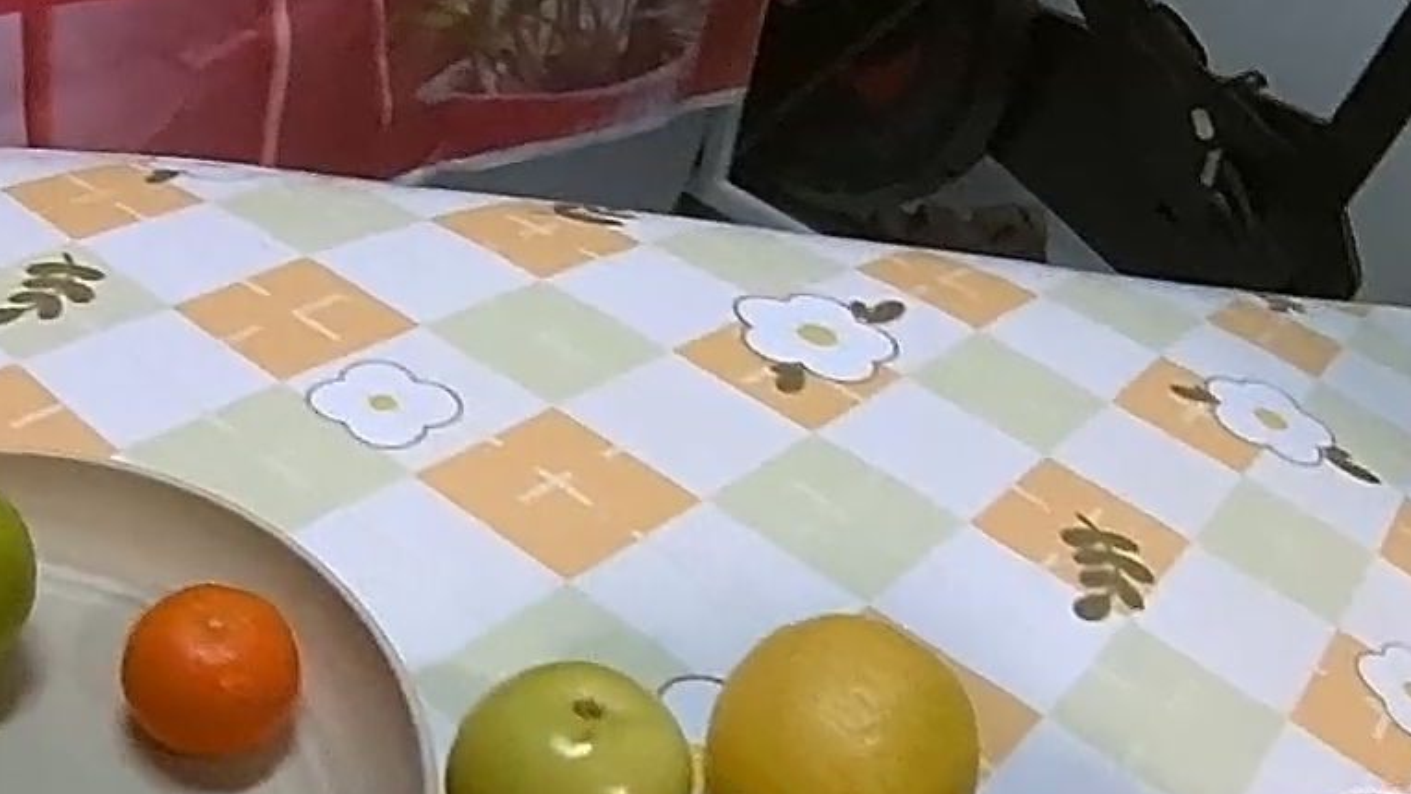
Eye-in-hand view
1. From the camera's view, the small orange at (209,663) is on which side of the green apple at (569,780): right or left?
left
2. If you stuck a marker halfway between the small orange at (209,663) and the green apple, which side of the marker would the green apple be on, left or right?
right
